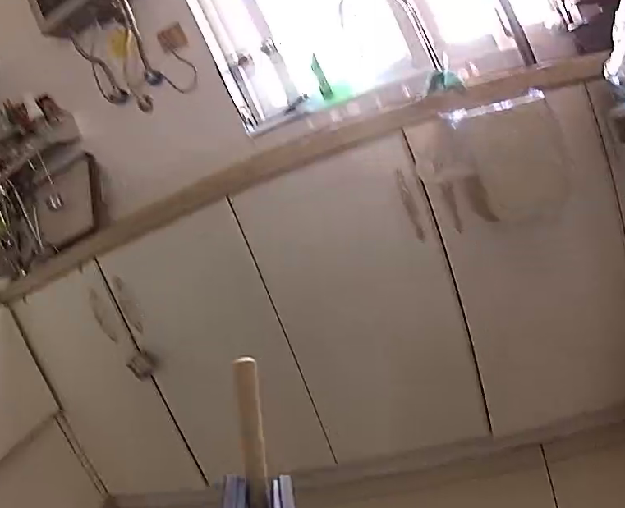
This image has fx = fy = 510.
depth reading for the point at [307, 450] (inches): 44
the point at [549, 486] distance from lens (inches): 34
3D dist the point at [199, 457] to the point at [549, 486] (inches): 34
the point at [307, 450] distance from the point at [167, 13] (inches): 54
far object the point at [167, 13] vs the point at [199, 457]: point at [167, 13]
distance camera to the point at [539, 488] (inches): 35
